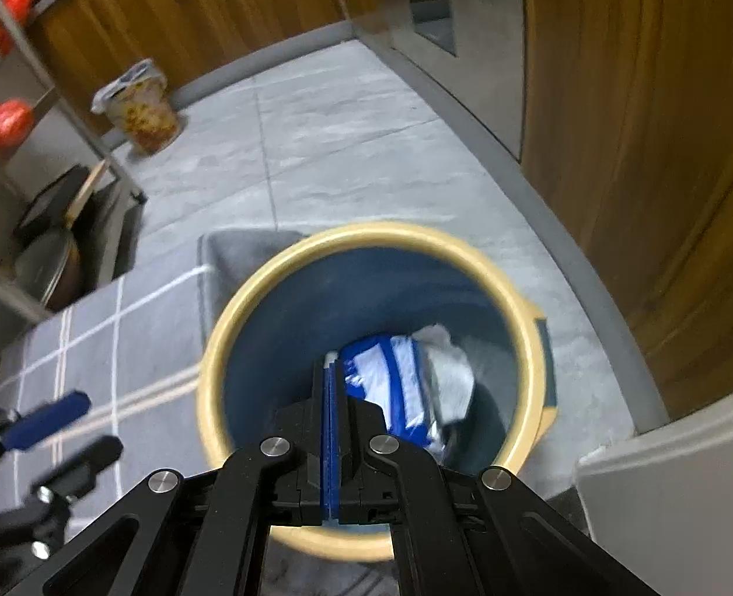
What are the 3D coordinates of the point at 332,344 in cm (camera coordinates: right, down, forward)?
(-4.0, 5.4, 41.8)

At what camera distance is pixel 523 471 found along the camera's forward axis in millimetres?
409

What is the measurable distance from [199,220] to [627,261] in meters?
0.85

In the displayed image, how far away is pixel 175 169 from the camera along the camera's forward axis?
951 mm

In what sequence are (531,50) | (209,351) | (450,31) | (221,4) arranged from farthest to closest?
1. (221,4)
2. (450,31)
3. (531,50)
4. (209,351)

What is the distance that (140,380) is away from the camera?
1.031 feet

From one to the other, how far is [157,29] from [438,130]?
1098mm

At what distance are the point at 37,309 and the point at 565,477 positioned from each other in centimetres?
83.6

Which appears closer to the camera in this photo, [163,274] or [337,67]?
[163,274]

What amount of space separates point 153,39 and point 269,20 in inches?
17.72

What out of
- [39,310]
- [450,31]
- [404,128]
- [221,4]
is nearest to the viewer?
[39,310]

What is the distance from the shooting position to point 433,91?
0.75 m

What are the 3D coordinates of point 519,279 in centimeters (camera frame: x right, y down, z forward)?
(25.0, -2.9, 54.8)

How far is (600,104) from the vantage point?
277 millimetres

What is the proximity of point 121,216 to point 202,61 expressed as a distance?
0.77 meters

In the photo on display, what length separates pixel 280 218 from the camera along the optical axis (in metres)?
0.72

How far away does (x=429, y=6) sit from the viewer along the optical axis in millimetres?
508

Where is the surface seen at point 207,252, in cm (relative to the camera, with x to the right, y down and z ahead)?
(-18.2, -5.2, 38.2)

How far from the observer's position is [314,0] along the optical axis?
1.00 m

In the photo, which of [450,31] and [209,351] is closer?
[209,351]

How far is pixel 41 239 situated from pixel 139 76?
2.143ft

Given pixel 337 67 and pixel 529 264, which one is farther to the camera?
pixel 337 67

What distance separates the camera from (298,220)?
0.71 metres
